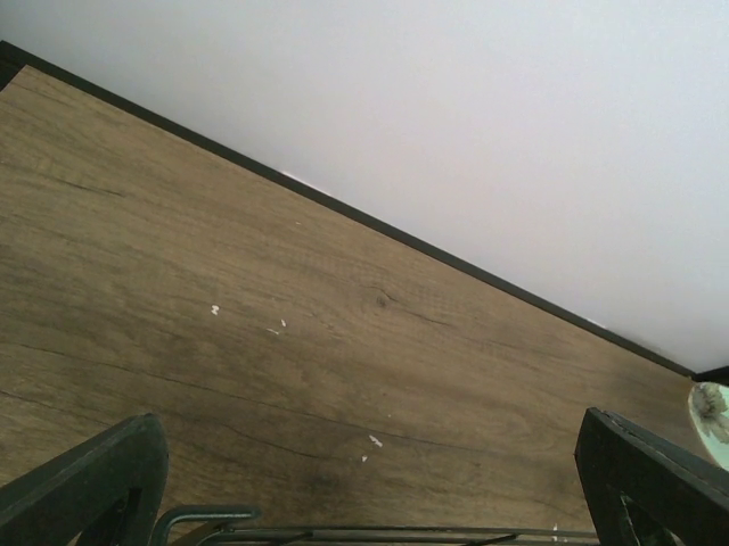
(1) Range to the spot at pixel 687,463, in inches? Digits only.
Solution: 2.7
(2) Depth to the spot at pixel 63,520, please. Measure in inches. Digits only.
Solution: 2.6
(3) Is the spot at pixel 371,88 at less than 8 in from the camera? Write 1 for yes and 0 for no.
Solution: 0
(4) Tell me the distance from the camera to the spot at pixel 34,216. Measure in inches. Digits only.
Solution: 13.0
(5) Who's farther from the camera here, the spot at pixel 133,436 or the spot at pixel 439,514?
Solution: spot at pixel 439,514
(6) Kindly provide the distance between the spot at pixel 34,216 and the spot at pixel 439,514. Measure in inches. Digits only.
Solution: 16.3
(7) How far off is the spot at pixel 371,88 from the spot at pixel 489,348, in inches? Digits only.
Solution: 12.8
